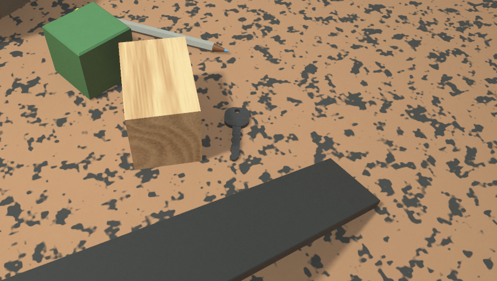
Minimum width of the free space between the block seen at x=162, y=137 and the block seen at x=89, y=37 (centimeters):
1.3
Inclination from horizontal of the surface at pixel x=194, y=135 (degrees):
90
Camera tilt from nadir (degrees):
41
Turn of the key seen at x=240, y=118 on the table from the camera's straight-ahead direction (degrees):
1
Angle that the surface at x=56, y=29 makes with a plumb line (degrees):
90
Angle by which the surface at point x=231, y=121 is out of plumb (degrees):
89
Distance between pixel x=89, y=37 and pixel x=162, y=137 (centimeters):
9.8
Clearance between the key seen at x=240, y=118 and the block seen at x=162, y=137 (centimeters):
1.9
